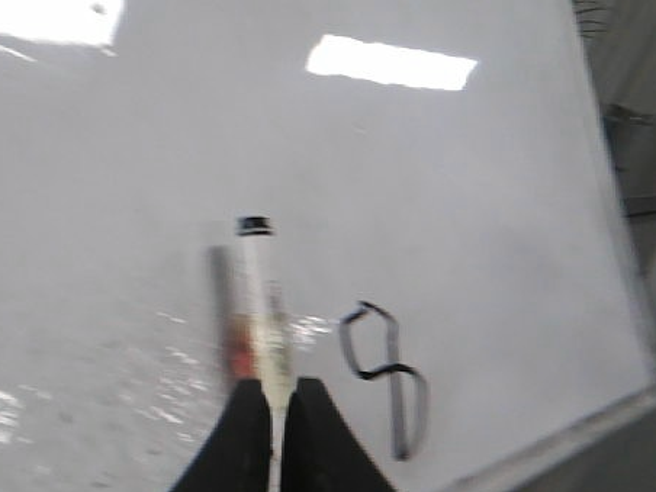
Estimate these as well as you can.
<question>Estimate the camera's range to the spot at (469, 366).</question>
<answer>45.7 centimetres</answer>
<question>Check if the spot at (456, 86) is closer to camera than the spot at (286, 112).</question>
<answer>No</answer>
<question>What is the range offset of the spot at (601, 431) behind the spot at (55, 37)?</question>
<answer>27.4 centimetres</answer>
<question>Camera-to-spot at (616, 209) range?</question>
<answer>65.9 centimetres</answer>
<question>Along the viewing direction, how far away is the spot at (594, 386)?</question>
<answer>57.0 centimetres</answer>
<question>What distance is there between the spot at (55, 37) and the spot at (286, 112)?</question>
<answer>12.8 centimetres</answer>
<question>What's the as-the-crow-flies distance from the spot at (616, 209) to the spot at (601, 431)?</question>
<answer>20.5 centimetres</answer>
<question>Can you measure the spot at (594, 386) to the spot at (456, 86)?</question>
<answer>25.6 centimetres</answer>
